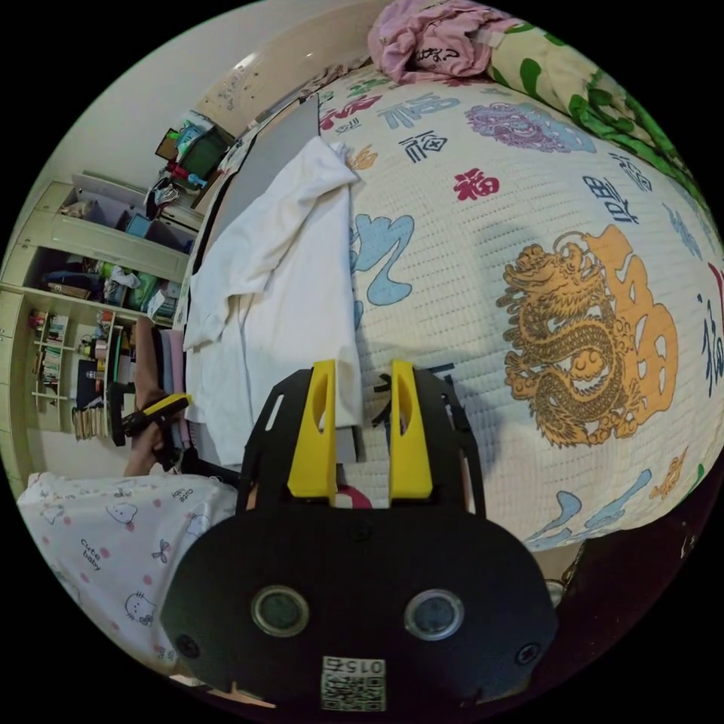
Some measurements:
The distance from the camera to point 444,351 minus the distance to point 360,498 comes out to -2.5 cm.
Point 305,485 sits 6.0 cm from the camera.
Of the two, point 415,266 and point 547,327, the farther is point 415,266.
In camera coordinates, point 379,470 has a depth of 18.6 cm.
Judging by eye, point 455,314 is 16.3 cm from the camera.
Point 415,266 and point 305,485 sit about 19.0 cm from each other.
